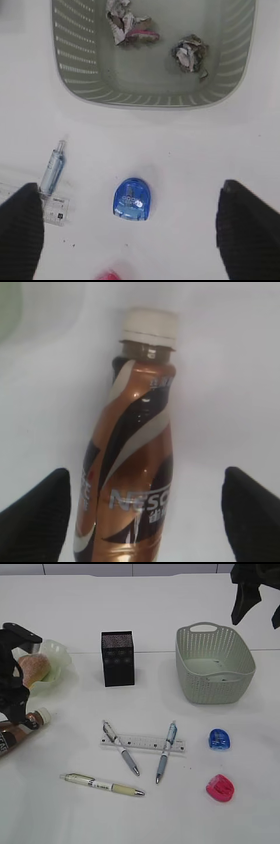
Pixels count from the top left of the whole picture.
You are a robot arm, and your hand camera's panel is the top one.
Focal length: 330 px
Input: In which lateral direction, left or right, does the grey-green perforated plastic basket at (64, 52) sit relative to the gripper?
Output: left
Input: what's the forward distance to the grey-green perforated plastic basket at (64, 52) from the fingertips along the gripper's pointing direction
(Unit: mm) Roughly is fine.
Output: 184
